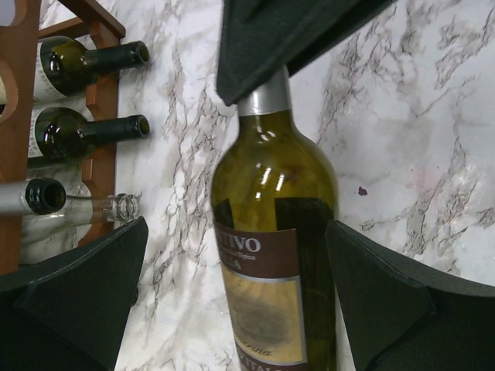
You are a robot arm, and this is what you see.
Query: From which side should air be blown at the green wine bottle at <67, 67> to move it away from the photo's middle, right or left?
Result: right
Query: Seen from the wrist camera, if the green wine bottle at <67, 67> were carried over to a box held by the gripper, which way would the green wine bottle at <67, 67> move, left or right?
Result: right
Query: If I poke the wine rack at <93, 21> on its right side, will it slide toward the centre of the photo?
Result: no
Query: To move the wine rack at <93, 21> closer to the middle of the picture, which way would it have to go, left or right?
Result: right
